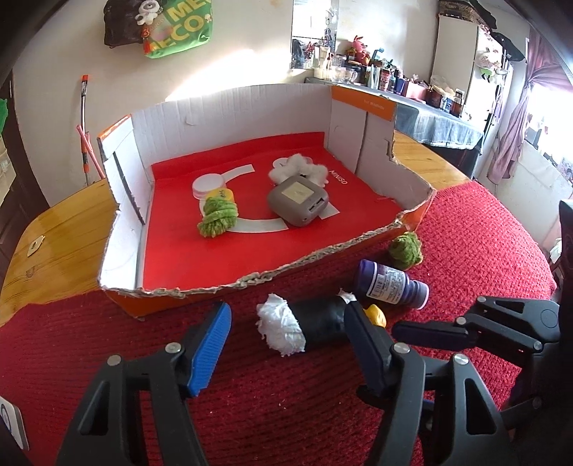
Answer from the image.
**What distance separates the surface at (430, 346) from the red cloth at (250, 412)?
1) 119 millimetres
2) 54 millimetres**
1

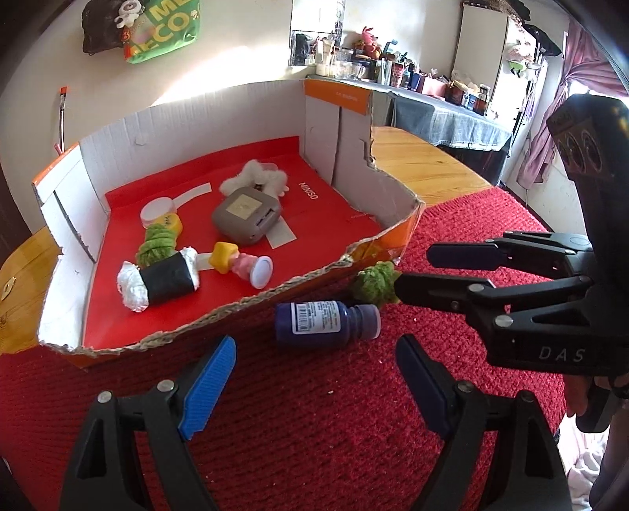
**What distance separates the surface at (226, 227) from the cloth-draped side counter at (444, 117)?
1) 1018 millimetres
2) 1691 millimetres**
1

